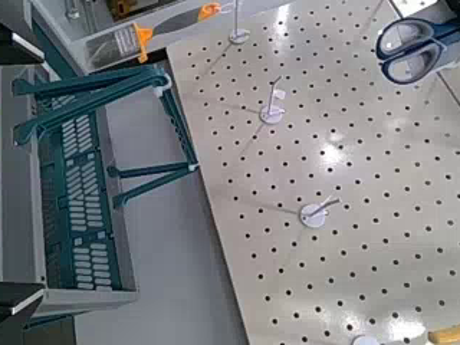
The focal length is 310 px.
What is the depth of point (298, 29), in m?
0.55
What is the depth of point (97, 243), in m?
0.40
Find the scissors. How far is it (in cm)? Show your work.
Pixel: (413, 40)
Endpoints: (401, 19), (435, 65)
Apparent size = √((435 - 401)² + (65 - 19)²) = 57 px
Actual size ≈ 6.7 cm
Depth = focal length · actual size / apparent size = 310 · 6.7 / 57 = 36.4 cm
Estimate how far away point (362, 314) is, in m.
0.39
